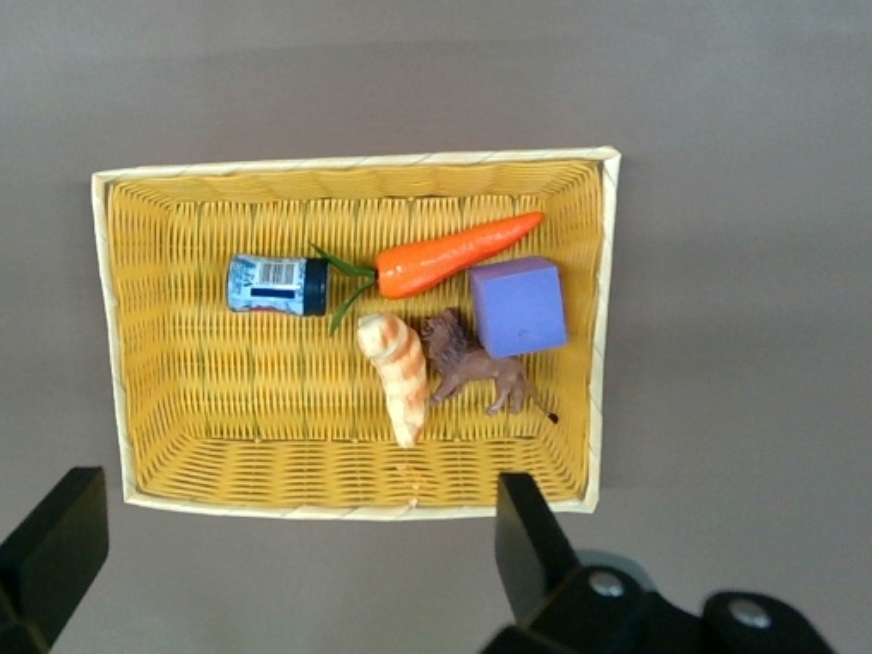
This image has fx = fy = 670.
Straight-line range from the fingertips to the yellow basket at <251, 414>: 44 cm.
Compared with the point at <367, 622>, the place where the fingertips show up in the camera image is higher.
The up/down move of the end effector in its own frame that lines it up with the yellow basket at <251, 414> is 14 cm down.
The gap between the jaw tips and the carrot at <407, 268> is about 37 cm.
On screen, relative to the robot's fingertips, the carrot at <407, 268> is higher.
